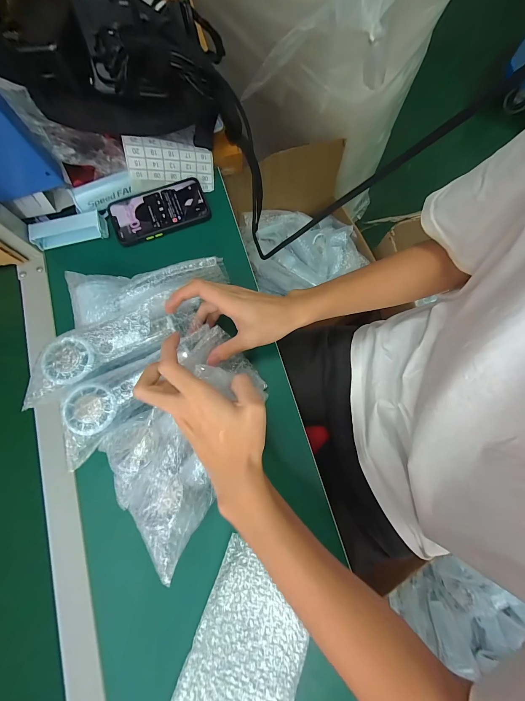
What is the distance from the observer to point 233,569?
0.996ft

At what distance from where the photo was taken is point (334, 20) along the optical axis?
452mm

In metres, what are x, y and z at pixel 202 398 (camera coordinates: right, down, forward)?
(-0.055, 0.044, 0.237)

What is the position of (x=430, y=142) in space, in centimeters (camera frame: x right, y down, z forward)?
(108.7, -134.4, 169.2)

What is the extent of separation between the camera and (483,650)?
0.568m

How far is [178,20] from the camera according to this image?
35.4 cm

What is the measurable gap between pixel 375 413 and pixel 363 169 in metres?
1.009

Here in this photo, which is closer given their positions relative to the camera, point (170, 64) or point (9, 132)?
point (9, 132)

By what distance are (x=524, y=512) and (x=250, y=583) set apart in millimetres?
284

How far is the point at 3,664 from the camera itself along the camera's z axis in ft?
4.305

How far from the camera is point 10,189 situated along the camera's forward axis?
1.105 ft

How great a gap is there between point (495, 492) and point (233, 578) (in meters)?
0.291

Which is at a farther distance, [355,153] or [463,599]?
[355,153]

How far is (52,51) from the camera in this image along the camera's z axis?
12.34 inches

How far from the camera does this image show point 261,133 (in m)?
0.837

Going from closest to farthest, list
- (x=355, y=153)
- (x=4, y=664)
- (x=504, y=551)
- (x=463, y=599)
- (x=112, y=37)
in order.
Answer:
1. (x=504, y=551)
2. (x=112, y=37)
3. (x=463, y=599)
4. (x=355, y=153)
5. (x=4, y=664)

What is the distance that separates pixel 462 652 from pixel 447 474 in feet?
2.000

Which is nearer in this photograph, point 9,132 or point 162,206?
point 9,132

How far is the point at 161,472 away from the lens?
0.891 ft

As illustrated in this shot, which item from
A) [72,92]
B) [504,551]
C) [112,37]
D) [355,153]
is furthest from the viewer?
[355,153]

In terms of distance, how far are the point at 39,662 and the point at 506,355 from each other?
2.371 m

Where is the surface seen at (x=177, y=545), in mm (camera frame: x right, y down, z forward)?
(-83, 190, 255)

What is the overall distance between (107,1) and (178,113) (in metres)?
0.118
